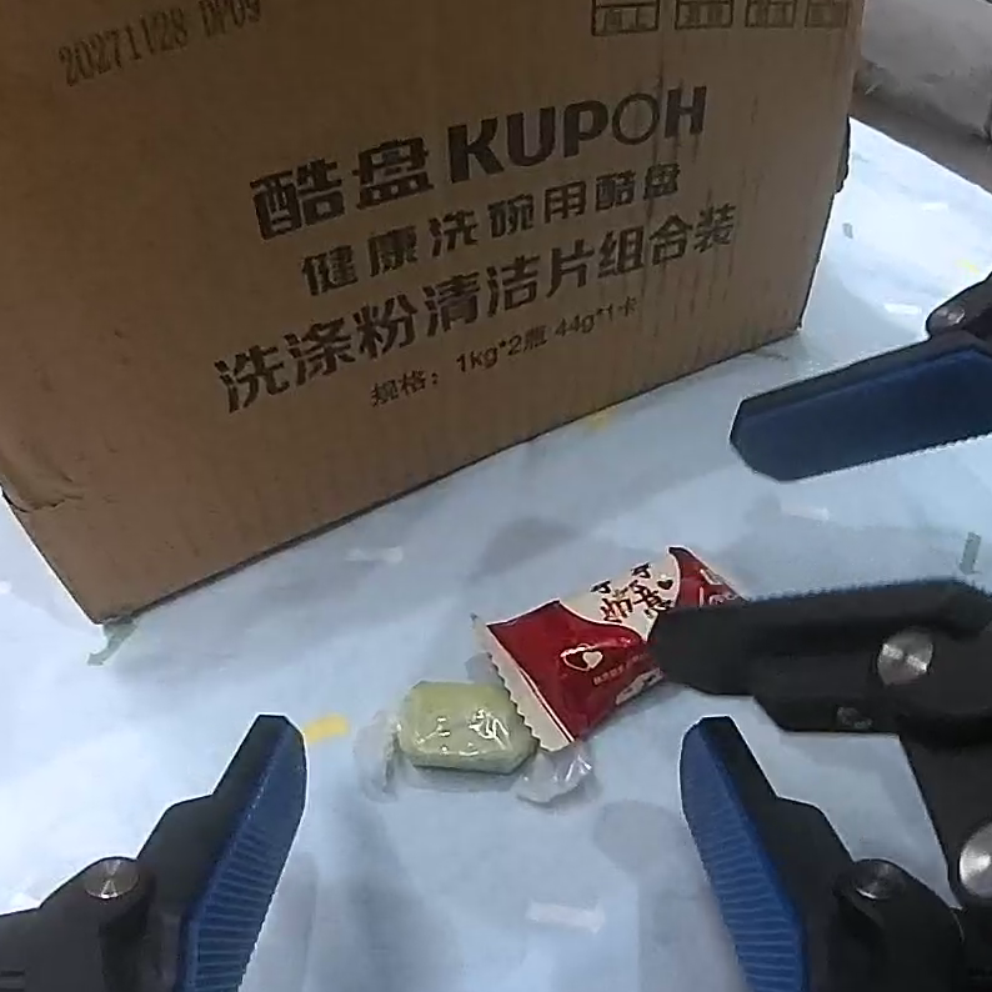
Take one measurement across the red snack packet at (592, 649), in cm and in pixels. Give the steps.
Real size ≈ 5.1 cm
Edges: (508, 693), (723, 581)
Apparent size = √((723 - 508)² + (693 - 581)²) = 242 px
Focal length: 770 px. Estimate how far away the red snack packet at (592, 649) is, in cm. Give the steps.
Depth = focal length · real size / apparent size = 770 · 5.1 / 242 = 16.2 cm
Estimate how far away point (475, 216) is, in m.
0.148
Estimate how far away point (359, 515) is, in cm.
19.5
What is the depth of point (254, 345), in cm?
14.3
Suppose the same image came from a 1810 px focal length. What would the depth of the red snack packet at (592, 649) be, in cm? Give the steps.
Depth = focal length · real size / apparent size = 1810 · 5.1 / 242 = 38.1 cm
